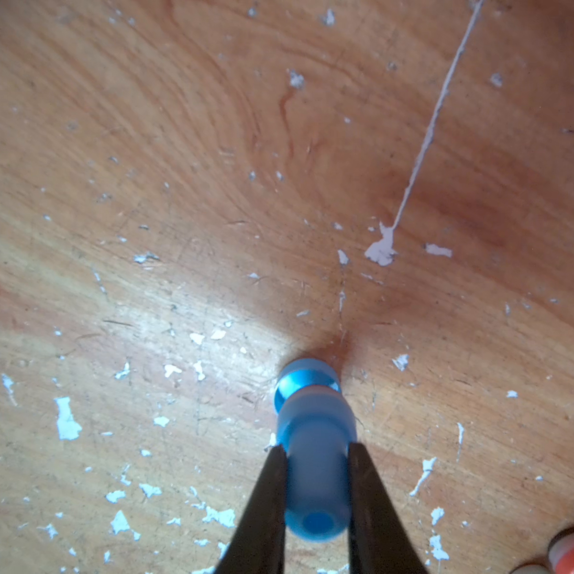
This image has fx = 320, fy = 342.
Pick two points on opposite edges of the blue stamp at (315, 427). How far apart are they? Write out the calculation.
Actual span ≈ 5.5 cm
Opposite edges: (311, 358), (323, 542)
Span in the image = sqrt((323 - 311)^2 + (542 - 358)^2) = 184 px
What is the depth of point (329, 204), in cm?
11.0
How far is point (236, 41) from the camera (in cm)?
9.6
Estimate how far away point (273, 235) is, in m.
0.11
